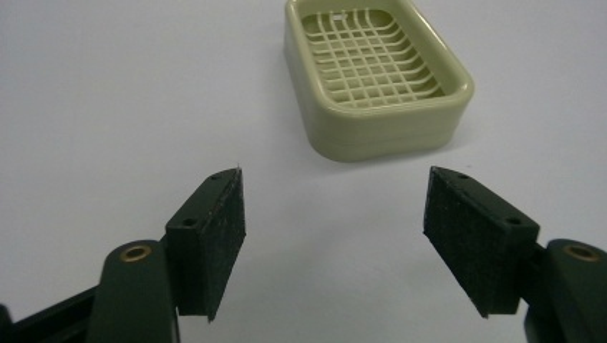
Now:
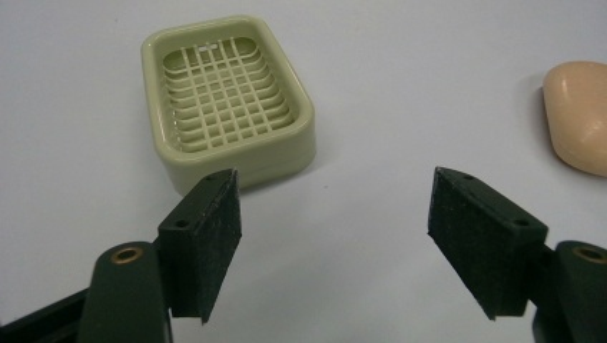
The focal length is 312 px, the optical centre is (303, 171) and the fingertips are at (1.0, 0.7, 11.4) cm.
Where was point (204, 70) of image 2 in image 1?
[339, 37]
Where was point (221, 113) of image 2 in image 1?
[363, 78]
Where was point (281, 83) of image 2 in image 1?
[428, 55]
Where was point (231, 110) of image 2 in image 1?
[373, 77]
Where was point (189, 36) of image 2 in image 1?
[328, 1]
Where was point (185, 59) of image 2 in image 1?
[319, 24]
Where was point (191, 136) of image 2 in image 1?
[336, 95]
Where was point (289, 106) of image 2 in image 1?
[437, 79]
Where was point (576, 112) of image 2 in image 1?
out of view
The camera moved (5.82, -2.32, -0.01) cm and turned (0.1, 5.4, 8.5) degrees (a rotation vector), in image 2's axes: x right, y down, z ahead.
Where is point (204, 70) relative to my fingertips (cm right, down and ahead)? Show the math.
Same point in image 1: (339, 37)
Lens distortion: small
With the camera's turn undone = (339, 37) rotated by (-0.1, -5.4, -8.5) degrees = (289, 36)
Shift in x = 289 − 204 = 85 px
Pixels from centre = 289 − 303 = -14 px
Depth = (focal length × move right − pixels from centre × move ahead) / shift = (312 × 5.82 − (-14) × (-0.01)) / 85 = (1815.84 − 0.14) / 85 = 1815.7 / 85 = 21.4 cm
Right of the camera = (x − centre x) × depth / focal length = (204 − 303) × 21.4 / 312 = -6.8 cm
Down from the camera = (y − centre y) × depth / focal length = (70 − 171) × 21.4 / 312 = -6.9 cm
Offset = (right, down, depth) − fingertips = (-6.8, -6.9, 21.4) − (1.0, 0.7, 11.4) = (-7.8, -7.6, 10.0) cm
Between the fingers? no
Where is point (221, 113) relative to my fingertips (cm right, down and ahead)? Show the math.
Same point in image 1: (363, 78)
Lens distortion: small
With the camera's turn undone = (363, 78) rotated by (-0.1, -5.4, -8.5) degrees = (319, 74)
Shift in x = 319 − 221 = 98 px
Pixels from centre = 319 − 303 = 16 px
Depth = (focal length × move right − pixels from centre × move ahead) / shift = (312 × 5.82 − 16 × (-0.01)) / 98 = (1815.84 − (-0.16)) / 98 = 1816 / 98 = 18.5 cm
Right of the camera = (x − centre x) × depth / focal length = (221 − 303) × 18.5 / 312 = -4.9 cm
Down from the camera = (y − centre y) × depth / focal length = (113 − 171) × 18.5 / 312 = -3.4 cm
Offset = (right, down, depth) − fingertips = (-4.9, -3.4, 18.5) − (1.0, 0.7, 11.4) = (-5.9, -4.1, 7.1) cm
Between the fingers? no
